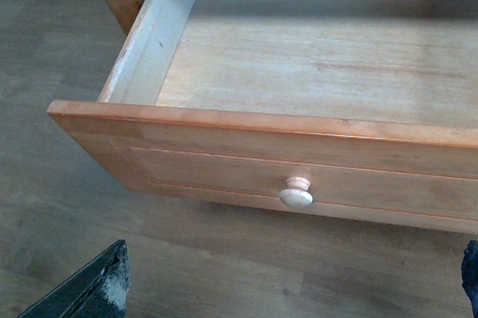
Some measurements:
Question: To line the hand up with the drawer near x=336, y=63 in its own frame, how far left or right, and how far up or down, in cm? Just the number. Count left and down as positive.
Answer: -7.2, 5.1

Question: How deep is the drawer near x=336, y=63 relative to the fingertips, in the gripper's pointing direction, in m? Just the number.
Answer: 0.325

